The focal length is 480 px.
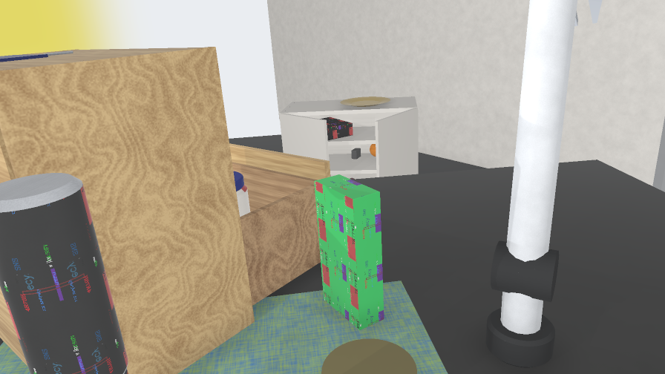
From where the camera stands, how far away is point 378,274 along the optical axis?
1.925 ft

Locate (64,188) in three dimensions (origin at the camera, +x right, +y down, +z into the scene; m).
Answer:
(-0.146, 0.001, 0.258)

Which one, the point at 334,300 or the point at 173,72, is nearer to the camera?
the point at 173,72

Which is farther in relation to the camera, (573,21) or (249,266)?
(249,266)

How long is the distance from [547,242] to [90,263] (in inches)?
16.48

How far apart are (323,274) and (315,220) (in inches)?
4.00

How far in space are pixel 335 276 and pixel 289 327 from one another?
0.288ft

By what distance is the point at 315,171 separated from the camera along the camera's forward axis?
0.73 m

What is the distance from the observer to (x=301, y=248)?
2.308 ft

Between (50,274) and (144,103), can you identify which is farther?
(144,103)

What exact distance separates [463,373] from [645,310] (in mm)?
268

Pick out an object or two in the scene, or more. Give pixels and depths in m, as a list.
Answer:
- box [350, 248]: 0.564 m

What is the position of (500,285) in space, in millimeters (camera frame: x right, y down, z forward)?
(178, 104, 504)

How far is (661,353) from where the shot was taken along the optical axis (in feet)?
1.72

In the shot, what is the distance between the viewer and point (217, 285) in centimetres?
56.6

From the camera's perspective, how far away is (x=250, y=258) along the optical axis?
62.5 cm

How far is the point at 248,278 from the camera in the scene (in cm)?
60.4

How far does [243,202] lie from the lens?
66.5cm
